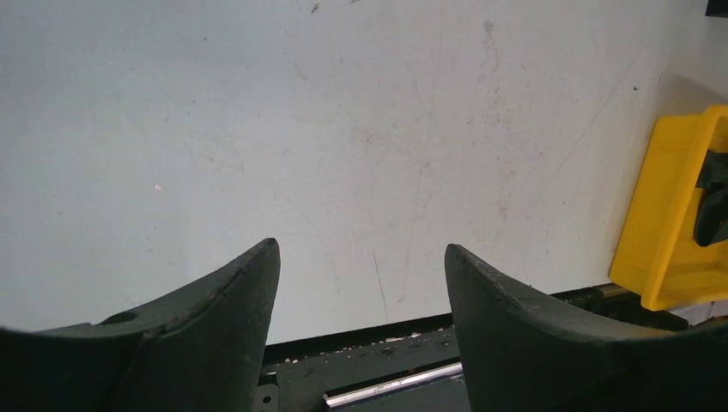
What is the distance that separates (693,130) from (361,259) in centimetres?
41.3

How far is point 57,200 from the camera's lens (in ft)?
0.671

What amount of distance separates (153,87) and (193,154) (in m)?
0.043

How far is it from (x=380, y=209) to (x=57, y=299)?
220 millimetres

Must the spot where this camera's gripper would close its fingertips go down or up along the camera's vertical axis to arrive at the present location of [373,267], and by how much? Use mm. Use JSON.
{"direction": "down", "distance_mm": 34}

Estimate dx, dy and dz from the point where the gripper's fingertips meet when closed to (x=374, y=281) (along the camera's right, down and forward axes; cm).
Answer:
(1.0, 4.7, 17.1)

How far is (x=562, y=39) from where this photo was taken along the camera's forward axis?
1.153 feet

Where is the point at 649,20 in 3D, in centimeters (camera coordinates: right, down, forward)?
(31.2, -20.6, 40.4)

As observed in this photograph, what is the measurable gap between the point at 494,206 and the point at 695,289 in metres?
0.405

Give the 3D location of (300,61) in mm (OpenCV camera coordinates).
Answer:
(-44, -98, 247)

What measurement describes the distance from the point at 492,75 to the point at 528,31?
0.056m

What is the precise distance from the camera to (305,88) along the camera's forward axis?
0.252m

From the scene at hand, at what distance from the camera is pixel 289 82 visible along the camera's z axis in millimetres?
246

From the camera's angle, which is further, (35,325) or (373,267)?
(373,267)

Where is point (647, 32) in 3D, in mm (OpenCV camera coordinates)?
(314, -195, 408)

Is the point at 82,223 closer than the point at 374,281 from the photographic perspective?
Yes

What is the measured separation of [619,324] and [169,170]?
0.236 metres

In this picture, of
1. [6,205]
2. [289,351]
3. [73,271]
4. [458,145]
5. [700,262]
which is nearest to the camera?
[6,205]

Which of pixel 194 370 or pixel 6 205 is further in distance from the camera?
pixel 6 205

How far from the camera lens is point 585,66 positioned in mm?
375

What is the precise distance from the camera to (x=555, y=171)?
1.290 feet

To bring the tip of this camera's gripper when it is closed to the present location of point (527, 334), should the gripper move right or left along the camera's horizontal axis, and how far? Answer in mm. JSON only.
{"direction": "right", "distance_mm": 35}

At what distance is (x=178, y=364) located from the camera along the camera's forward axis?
0.069 metres

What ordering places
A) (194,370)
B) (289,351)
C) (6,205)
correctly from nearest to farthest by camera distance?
(194,370)
(6,205)
(289,351)

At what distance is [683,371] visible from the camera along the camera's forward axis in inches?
1.67

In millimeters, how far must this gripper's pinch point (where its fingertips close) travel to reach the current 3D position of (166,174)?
148

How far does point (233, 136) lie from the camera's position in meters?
0.239
